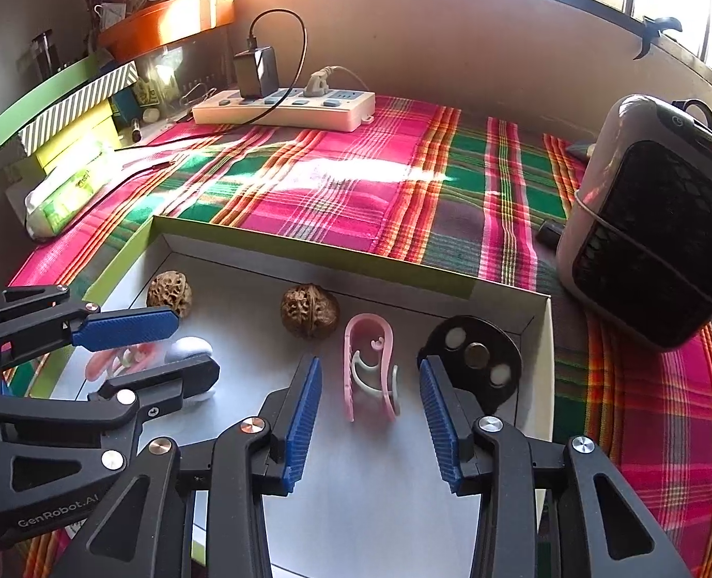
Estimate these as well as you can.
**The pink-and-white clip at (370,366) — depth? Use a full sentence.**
Looking through the camera, the pink-and-white clip at (370,366) is about 133 millimetres away.

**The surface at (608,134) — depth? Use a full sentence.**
Looking through the camera, the surface at (608,134) is about 106 millimetres away.

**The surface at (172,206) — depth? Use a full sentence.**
Looking through the camera, the surface at (172,206) is about 241 millimetres away.

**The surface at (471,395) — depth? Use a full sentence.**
Looking through the camera, the surface at (471,395) is about 93 millimetres away.

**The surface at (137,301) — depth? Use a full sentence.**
Looking through the camera, the surface at (137,301) is about 176 millimetres away.

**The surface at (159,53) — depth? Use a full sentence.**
Looking through the camera, the surface at (159,53) is about 330 millimetres away.

